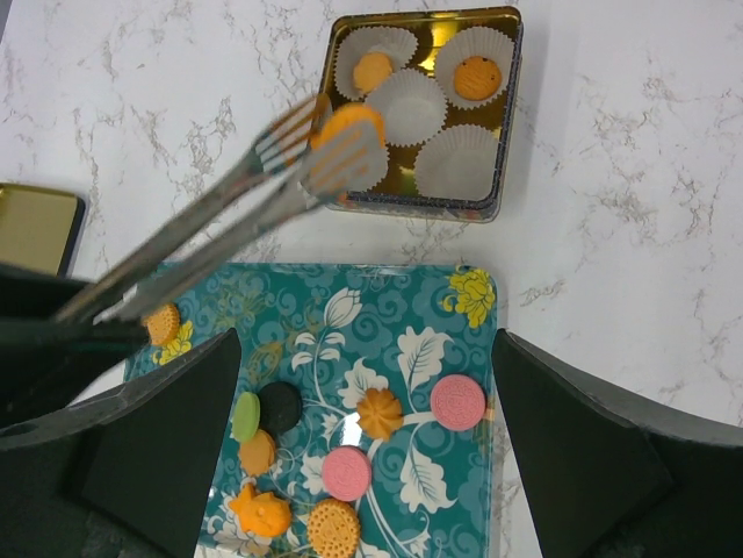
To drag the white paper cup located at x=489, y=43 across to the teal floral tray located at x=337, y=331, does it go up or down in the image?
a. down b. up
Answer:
a
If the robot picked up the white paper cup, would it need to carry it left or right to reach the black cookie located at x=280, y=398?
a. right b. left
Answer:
b
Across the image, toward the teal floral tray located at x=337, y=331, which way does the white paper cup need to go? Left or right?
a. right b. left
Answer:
b
